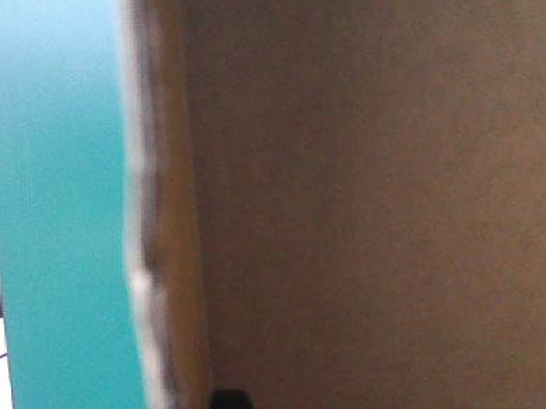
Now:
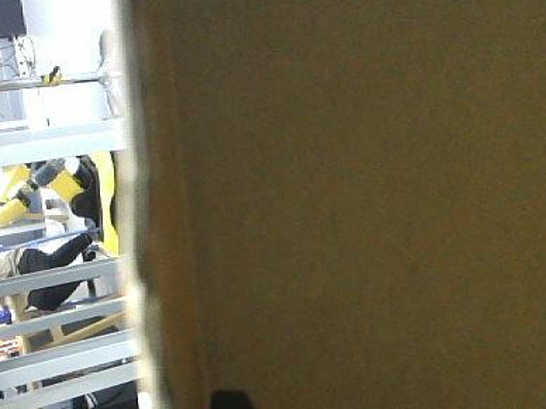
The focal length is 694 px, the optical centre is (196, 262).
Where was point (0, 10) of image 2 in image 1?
out of view
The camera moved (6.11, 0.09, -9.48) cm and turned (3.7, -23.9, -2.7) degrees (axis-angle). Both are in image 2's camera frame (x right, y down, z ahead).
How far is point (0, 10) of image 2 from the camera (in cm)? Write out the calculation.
In image 1: out of view, so can't triangulate
Estimated depth: about 349.5 cm
